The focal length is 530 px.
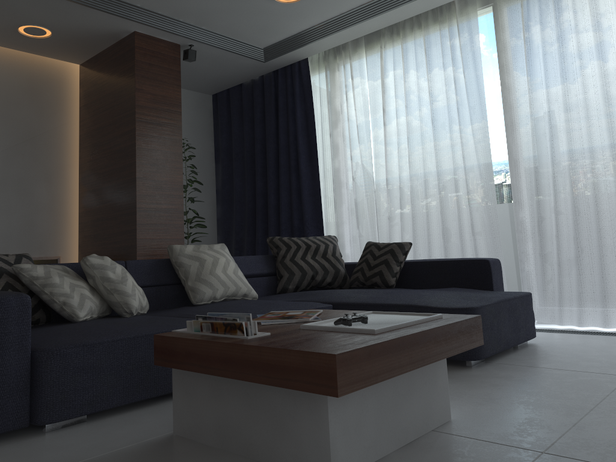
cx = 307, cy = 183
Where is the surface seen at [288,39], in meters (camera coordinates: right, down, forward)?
(-0.18, -1.32, 4.85)

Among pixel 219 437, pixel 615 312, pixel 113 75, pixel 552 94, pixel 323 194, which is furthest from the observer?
pixel 323 194

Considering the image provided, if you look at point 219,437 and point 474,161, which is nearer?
point 219,437

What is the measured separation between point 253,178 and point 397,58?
207 centimetres

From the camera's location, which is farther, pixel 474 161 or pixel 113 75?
pixel 113 75

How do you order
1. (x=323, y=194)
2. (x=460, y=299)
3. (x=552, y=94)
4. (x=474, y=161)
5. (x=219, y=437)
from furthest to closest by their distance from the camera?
(x=323, y=194), (x=474, y=161), (x=552, y=94), (x=460, y=299), (x=219, y=437)

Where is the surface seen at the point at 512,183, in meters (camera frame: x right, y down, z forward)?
(1.56, 0.00, 4.04)

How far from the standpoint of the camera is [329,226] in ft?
16.9

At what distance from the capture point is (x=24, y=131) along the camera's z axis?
4.87 meters

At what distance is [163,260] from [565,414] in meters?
2.39

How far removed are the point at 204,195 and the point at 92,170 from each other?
4.88 feet

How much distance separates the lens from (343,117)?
510 cm

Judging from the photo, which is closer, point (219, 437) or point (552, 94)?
point (219, 437)

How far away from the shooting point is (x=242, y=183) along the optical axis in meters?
5.96

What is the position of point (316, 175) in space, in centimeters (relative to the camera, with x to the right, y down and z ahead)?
(9, -8, 521)

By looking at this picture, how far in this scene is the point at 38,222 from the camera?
4852 millimetres

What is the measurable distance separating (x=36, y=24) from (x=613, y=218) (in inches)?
179

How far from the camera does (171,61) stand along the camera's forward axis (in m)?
4.76

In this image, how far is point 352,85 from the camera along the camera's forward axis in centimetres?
502

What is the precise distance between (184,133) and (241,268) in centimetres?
267

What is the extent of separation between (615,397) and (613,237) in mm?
1806

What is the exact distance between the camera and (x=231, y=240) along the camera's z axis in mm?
6033

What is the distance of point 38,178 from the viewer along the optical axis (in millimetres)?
4900
